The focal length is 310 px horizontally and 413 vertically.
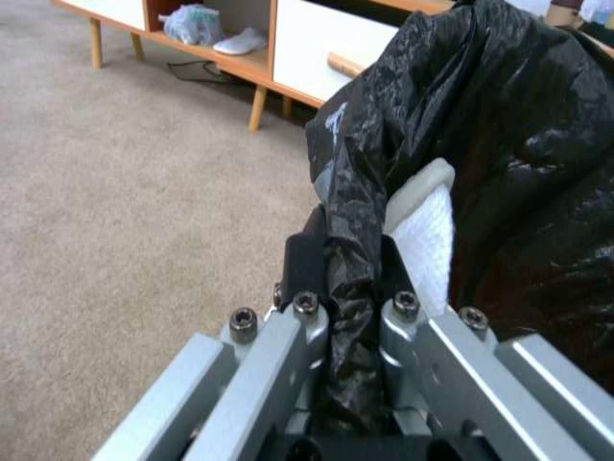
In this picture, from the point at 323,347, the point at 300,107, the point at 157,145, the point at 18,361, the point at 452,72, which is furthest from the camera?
the point at 300,107

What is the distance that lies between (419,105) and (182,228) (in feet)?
2.14

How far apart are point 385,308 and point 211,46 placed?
1129mm

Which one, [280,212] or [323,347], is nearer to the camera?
[323,347]

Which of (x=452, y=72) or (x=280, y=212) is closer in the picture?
(x=452, y=72)

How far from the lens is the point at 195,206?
2.493ft

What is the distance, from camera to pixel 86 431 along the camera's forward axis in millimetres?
408

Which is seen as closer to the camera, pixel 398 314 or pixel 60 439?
pixel 398 314

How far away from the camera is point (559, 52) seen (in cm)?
15.6

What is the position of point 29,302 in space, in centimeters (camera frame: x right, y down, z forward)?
(-46.4, 9.1, 51.9)

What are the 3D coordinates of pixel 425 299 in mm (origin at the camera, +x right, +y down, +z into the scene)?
(54, 23, 139)

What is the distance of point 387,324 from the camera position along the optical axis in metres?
0.09

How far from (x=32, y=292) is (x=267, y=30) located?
980 millimetres

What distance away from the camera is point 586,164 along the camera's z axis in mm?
170

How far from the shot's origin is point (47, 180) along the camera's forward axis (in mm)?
736

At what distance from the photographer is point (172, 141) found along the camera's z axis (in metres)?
0.96

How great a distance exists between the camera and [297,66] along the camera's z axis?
90.7cm

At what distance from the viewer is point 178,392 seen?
0.07 meters

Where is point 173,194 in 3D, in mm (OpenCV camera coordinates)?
(-330, -65, 776)

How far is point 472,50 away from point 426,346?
0.12 metres

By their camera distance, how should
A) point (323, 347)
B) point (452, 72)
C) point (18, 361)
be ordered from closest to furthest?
point (323, 347), point (452, 72), point (18, 361)

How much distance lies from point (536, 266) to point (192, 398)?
20.1 centimetres

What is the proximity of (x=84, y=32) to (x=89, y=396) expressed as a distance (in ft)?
5.38
